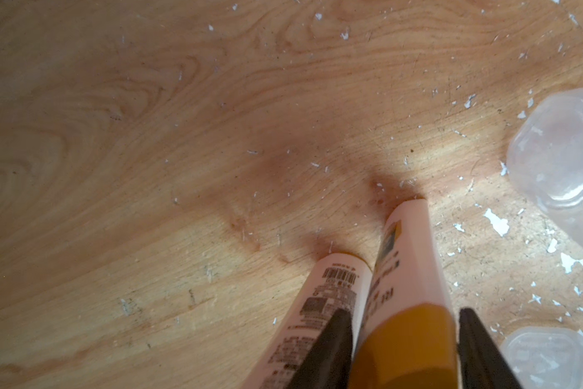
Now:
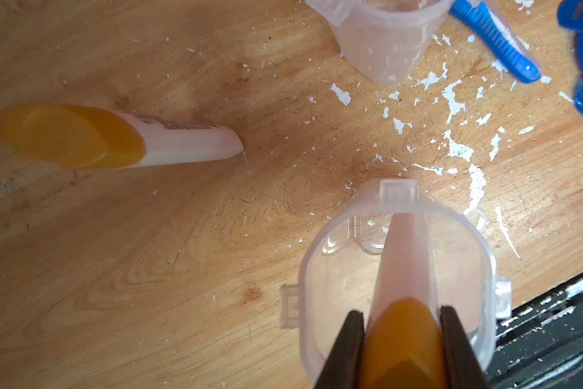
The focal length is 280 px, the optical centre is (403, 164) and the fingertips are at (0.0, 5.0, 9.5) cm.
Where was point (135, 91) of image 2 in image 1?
[252, 212]
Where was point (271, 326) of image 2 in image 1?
out of view
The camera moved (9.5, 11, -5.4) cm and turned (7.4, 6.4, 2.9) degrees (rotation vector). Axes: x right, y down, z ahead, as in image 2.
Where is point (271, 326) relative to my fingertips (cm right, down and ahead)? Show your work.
Same point in image 1: out of view, so can't triangulate
Depth by eye: about 23.9 cm
Right of the camera: about -11.3 cm
Down from the camera: about 12.9 cm
Offset = (right, down, depth) - fingertips = (-11.3, 12.9, 23.9) - (0.0, 5.0, 9.5) = (-11.3, 7.9, 14.4) cm
Between the fingers? no
